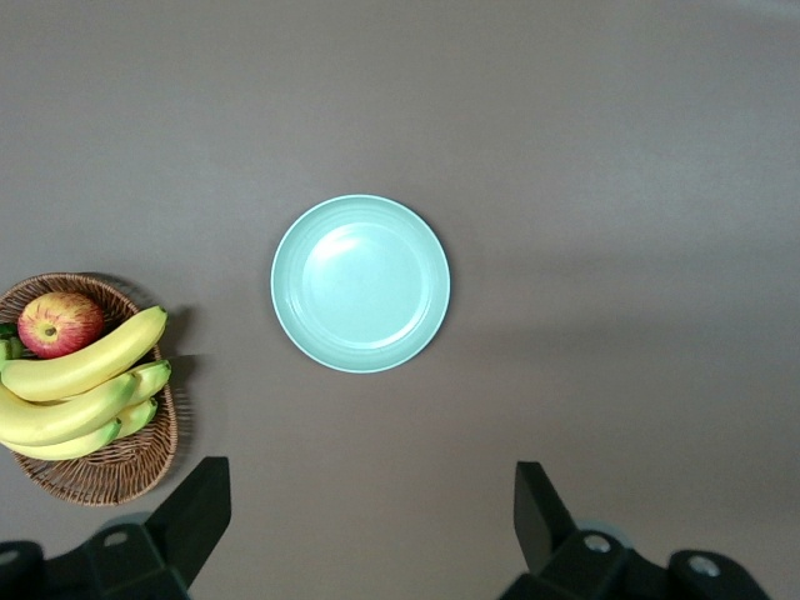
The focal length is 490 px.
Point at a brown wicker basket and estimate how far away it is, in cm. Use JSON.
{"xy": [129, 468], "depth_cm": 58.6}
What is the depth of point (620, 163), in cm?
53.8
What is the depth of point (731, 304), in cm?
56.1
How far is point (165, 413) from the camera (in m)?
0.564
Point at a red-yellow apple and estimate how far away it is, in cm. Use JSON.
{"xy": [63, 321], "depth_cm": 50.0}
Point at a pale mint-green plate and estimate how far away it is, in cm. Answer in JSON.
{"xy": [359, 265], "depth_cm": 55.5}
